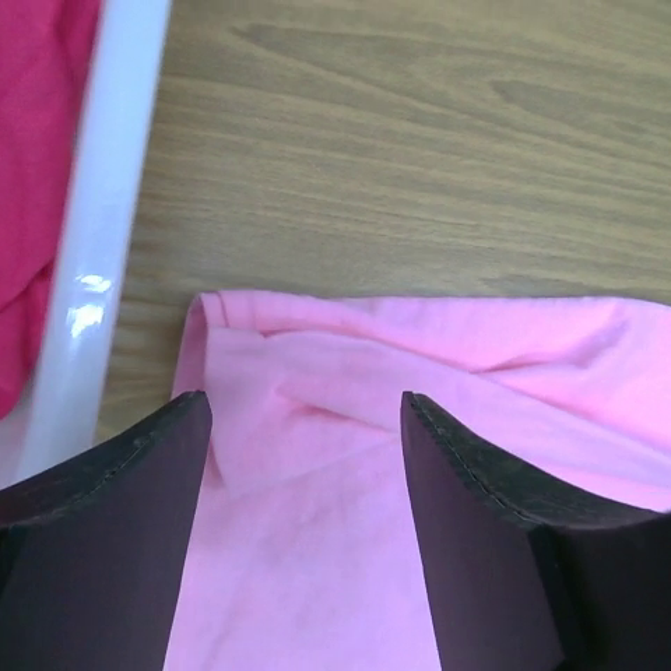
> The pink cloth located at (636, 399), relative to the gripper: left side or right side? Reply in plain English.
Right.
